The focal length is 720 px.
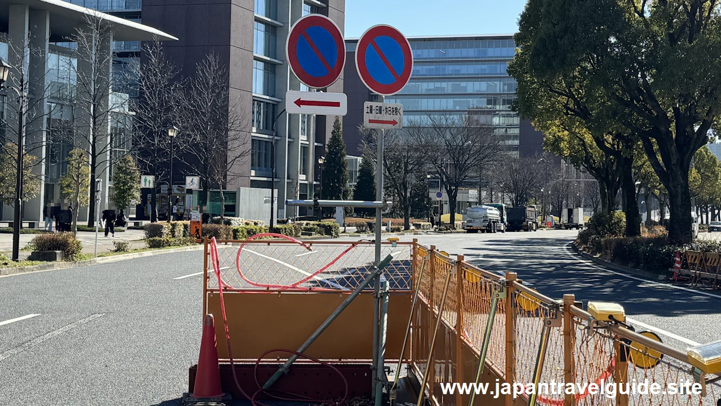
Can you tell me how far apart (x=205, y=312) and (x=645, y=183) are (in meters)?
50.1

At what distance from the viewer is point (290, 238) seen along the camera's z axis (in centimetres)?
670

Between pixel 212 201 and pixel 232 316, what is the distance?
1741 inches

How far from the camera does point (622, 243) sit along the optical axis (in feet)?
77.2

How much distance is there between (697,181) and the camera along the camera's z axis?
2667 inches

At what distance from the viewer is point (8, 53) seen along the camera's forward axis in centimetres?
4175

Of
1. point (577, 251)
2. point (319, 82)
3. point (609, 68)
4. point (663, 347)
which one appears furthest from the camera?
point (577, 251)

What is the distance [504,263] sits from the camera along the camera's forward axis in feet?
75.2

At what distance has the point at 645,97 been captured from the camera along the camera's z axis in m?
22.6

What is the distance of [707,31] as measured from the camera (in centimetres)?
2206

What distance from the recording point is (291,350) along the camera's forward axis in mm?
6512

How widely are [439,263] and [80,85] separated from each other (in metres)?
38.5

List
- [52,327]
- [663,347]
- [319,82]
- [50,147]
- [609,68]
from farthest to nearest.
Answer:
[50,147] → [609,68] → [52,327] → [319,82] → [663,347]

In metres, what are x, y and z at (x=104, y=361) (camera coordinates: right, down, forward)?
(-2.70, 1.67, 7.55)

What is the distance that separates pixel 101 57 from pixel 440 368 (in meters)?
42.0

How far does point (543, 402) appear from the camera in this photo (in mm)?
3275

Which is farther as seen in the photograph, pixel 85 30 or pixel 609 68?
pixel 85 30

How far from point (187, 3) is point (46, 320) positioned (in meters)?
54.9

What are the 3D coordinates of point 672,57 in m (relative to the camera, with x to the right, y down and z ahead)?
(8.87, -4.12, 20.31)

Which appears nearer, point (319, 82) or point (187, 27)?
point (319, 82)

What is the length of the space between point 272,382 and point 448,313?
197 centimetres

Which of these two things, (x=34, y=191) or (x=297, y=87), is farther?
(x=297, y=87)

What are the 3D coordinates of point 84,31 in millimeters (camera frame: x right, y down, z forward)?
(-17467, -10865, 45312)
